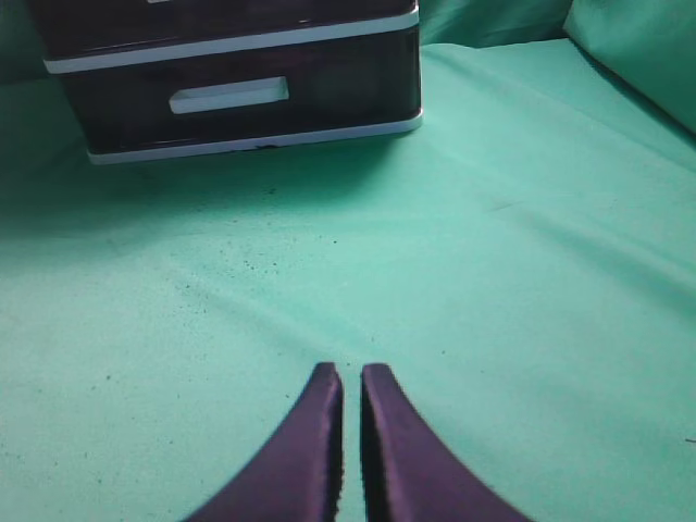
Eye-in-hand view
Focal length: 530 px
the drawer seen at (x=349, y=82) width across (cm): 7.7
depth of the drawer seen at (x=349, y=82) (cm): 46.6
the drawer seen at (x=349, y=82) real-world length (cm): 31.9
